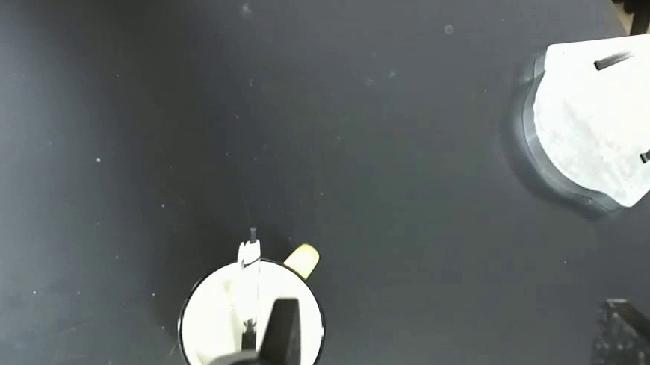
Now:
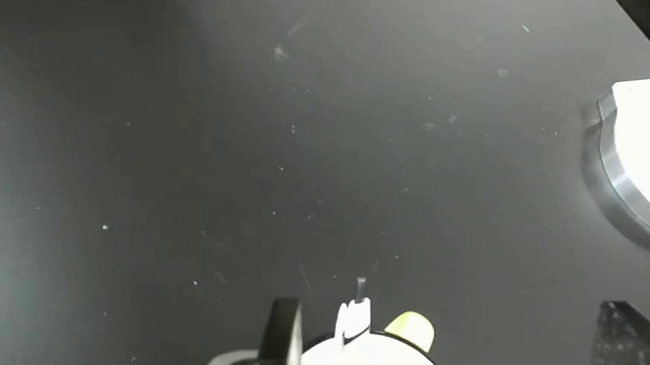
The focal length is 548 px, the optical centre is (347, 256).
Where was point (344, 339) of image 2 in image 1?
[243, 264]
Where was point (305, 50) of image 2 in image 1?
[269, 7]
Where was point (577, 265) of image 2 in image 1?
[474, 208]
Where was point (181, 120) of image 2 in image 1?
[158, 72]
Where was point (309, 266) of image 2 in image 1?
[250, 198]
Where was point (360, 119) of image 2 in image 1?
[309, 74]
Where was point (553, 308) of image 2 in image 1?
[444, 242]
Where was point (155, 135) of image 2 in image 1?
[137, 85]
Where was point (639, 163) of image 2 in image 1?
[551, 124]
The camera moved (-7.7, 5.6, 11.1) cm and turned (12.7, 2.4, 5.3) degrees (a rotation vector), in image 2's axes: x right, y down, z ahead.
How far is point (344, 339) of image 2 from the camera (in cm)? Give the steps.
Match in image 1: (243, 264)
Lens distortion: small
With the camera's turn undone = (243, 264) rotated by (-12.7, -2.4, -5.3) degrees = (222, 400)
Parallax in x = 222 - 344 = -122 px
Pixels from centre = 222 - 347 = -125 px
Depth = (focal length × move right - pixels from centre × move ahead) / parallax = (548 × (-7.7) - (-125) × 11.1) / (-122) = (-4219.6 - (-1387.5)) / (-122) = -2832.1 / (-122) = 23.2 cm
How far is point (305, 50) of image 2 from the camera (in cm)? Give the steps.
Match in image 1: (269, 7)
Lens distortion: small
With the camera's turn undone = (269, 7) rotated by (-12.7, -2.4, -5.3) degrees = (236, 149)
Parallax in y = 149 - 50 = 99 px
Pixels from centre = 149 - 256 = -107 px
Depth = (focal length × move down - pixels from centre × move ahead) / parallax = (548 × 5.6 - (-107) × 11.1) / 99 = (3068.8 - (-1187.7)) / 99 = 4256.5 / 99 = 43.0 cm
